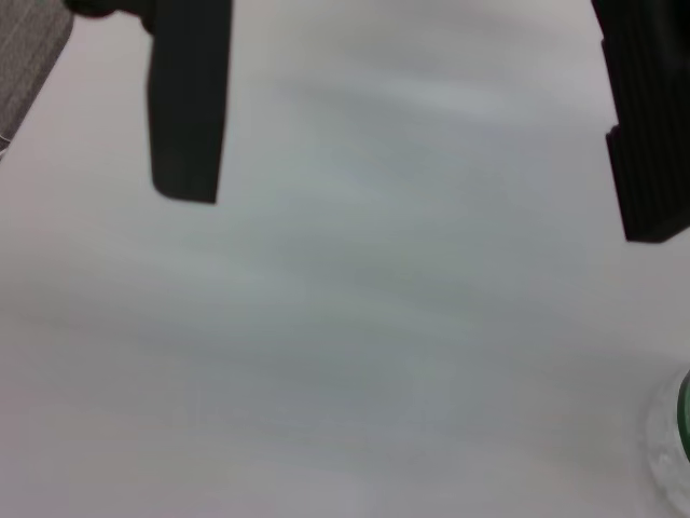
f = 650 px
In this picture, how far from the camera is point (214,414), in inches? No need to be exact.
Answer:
That's 8 inches.
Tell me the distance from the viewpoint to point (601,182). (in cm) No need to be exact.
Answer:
27 centimetres or so.
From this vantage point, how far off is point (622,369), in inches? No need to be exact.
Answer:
Depth: 9 inches.
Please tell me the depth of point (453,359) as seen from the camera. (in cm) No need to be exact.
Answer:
I'd estimate 22 centimetres.
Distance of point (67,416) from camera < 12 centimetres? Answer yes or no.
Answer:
No
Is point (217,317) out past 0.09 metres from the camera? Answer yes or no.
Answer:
Yes
